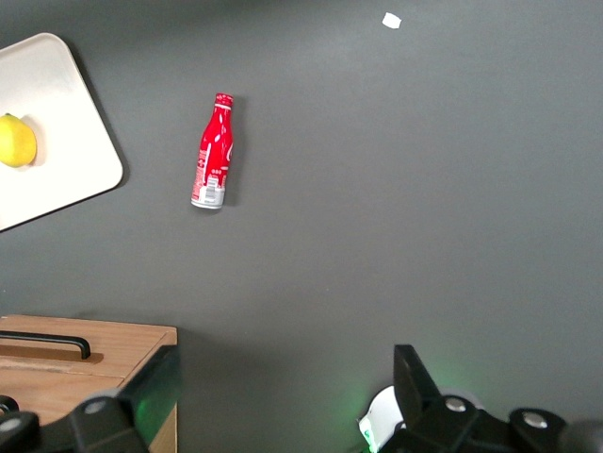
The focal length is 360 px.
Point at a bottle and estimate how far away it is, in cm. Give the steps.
Pixel: (212, 162)
Edges: (206, 207), (224, 94)
Apparent size = sqrt((224 - 206)**2 + (207 - 94)**2) = 114 px
Physical size ~ 18.6 cm
Depth = focal length * physical size / apparent size = 360 * 18.6 / 114 = 58.7 cm
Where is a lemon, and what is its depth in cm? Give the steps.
Pixel: (17, 137)
Edges: (18, 118), (18, 166)
Apparent size = 166 - 118 = 48 px
Physical size ~ 8.0 cm
Depth = focal length * physical size / apparent size = 360 * 8.0 / 48 = 60.0 cm
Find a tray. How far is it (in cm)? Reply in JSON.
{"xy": [76, 165], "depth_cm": 63.5}
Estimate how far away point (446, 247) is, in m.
0.661
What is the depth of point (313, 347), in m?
0.700
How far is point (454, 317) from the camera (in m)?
0.687
